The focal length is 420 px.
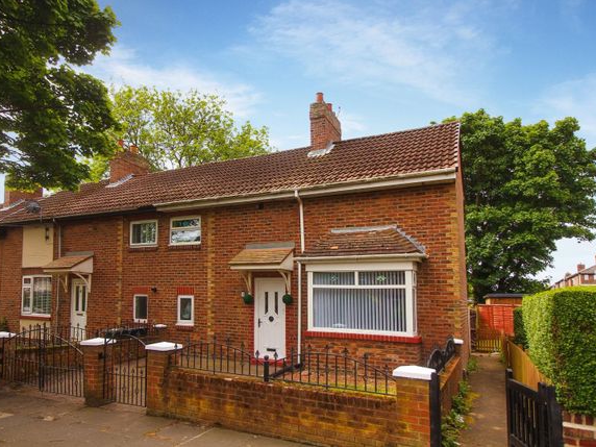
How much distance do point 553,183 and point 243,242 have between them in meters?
17.7

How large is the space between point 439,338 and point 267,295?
4.71m

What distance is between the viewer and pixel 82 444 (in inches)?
250

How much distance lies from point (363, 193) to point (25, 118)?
330 inches

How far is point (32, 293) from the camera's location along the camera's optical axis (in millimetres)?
16907

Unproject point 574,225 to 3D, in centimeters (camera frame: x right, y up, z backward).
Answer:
(1495, -11, -2292)

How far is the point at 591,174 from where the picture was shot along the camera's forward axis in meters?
23.1

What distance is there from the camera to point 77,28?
10033 millimetres

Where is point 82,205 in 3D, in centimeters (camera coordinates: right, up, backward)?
(-845, 70, -1633)

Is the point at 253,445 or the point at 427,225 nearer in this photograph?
the point at 253,445

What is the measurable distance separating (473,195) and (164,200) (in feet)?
60.5

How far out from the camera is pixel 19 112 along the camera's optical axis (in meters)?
9.92

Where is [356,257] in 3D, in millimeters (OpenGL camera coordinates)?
(1344, -786, -9610)

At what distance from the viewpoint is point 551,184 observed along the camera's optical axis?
2186 centimetres

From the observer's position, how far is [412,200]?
1012cm

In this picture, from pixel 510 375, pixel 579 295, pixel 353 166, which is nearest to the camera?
pixel 510 375

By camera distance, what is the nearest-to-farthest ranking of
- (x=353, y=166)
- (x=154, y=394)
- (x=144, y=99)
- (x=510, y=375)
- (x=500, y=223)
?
(x=510, y=375), (x=154, y=394), (x=353, y=166), (x=500, y=223), (x=144, y=99)

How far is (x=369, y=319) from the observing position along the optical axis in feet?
32.0

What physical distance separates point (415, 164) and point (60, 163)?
9013 mm

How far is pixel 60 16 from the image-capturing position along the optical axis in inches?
349

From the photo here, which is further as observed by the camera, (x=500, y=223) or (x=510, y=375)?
(x=500, y=223)

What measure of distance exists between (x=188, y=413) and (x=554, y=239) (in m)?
22.4

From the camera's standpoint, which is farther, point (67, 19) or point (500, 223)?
point (500, 223)
